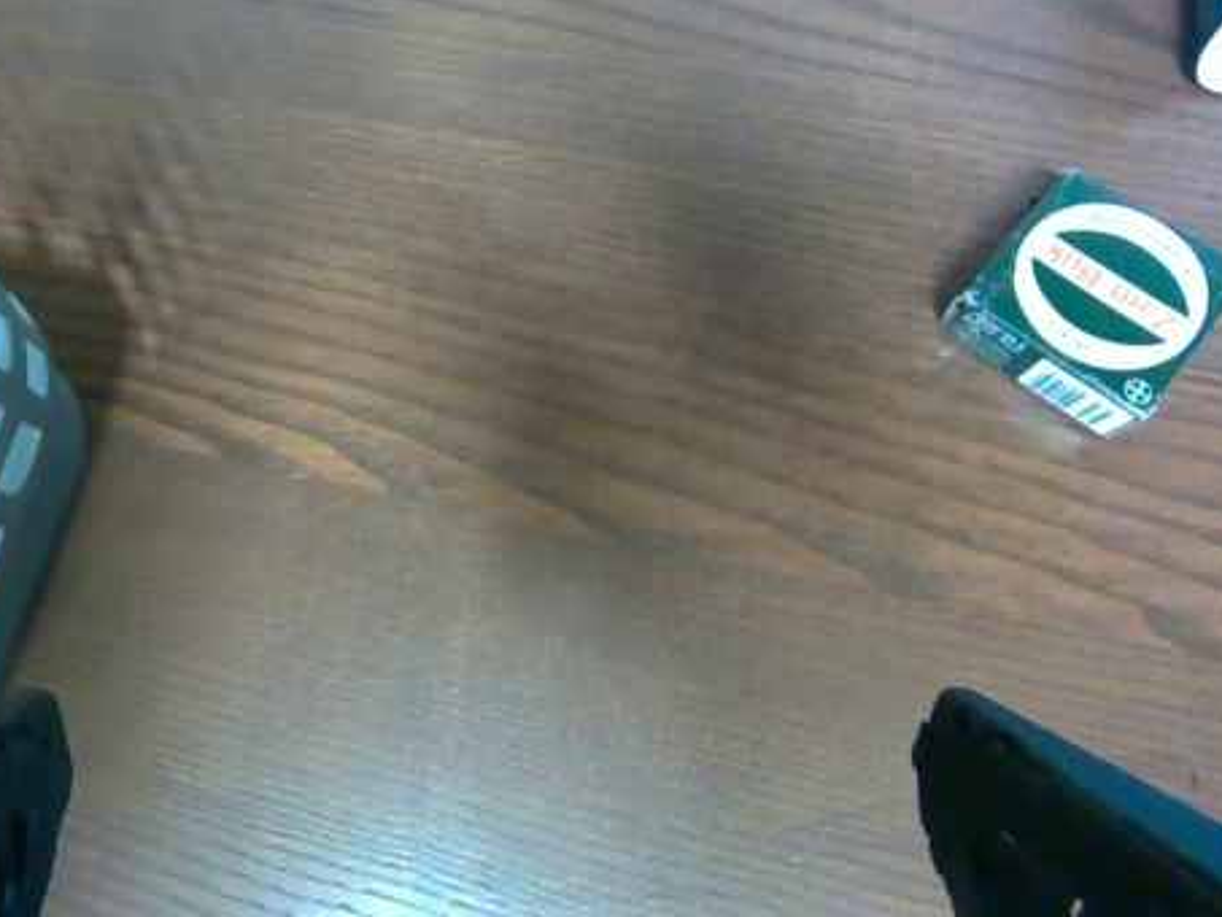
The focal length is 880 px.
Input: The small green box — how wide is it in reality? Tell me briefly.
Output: I'd put it at 6.2 cm.
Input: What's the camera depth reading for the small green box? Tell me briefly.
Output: Close to 27.2 cm.
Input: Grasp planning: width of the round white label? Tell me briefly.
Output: Around 5.7 cm across.
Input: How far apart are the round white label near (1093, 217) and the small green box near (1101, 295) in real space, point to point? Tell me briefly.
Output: The distance is about 2.7 cm.
